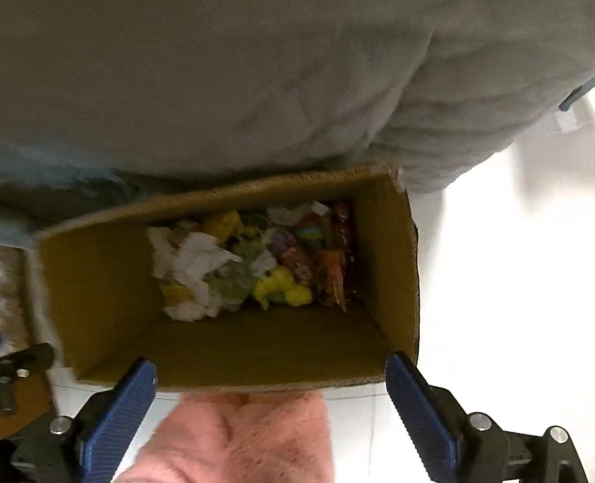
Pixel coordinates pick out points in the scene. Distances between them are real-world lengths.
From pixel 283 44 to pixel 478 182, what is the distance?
0.632 metres

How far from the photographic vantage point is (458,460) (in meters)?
0.062

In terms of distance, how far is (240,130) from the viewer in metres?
0.206

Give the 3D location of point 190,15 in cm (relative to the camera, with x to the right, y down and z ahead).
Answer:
(-4.0, -9.4, 9.8)

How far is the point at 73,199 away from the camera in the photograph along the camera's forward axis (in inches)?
15.87

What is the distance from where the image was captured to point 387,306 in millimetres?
349

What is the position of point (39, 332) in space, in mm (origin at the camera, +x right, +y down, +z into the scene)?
(-761, 249, 667)

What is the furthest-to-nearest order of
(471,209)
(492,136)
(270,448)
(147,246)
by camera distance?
(471,209) → (147,246) → (270,448) → (492,136)

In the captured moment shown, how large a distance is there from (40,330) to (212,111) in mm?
917

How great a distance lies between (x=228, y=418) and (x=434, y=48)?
48.9cm

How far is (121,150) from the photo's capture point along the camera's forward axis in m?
0.205

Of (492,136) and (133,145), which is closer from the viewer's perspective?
(133,145)

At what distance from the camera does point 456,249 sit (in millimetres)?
618

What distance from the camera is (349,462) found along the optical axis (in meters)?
0.619

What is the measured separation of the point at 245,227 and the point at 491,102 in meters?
0.461

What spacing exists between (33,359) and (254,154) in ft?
0.729

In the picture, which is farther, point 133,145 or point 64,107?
point 133,145

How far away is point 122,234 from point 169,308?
172 mm

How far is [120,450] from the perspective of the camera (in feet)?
0.237

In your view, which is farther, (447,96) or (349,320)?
(349,320)

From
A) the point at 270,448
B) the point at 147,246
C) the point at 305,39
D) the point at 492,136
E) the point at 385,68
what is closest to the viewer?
the point at 305,39

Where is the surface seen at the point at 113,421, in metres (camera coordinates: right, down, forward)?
(-0.056, 0.054, 0.072)

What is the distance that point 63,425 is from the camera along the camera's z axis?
6.0cm
